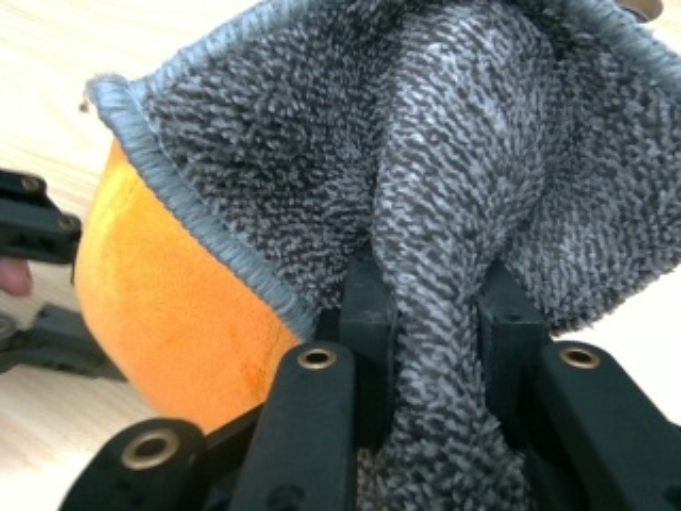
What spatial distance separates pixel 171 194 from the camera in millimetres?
88

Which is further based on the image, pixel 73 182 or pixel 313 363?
pixel 73 182

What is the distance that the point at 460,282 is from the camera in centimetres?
8.1

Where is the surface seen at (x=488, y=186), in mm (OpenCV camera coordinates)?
(28, -13, 84)

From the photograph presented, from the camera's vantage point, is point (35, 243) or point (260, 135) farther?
point (35, 243)

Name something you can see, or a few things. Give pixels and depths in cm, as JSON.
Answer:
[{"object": "grey knitted cloth", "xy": [439, 160], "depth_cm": 8.3}]

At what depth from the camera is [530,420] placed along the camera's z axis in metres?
0.072

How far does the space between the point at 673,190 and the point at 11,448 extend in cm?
25.1

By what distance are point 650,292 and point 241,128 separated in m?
0.207

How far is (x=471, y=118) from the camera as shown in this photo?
83 millimetres

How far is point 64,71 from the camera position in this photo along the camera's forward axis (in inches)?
12.89

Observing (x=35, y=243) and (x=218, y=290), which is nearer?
(x=218, y=290)

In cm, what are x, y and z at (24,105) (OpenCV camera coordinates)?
(-20.2, -9.6, 31.3)

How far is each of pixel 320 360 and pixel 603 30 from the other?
7.8 centimetres

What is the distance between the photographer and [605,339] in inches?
7.77

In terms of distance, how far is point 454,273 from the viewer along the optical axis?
0.081 meters

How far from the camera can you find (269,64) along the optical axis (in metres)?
0.087
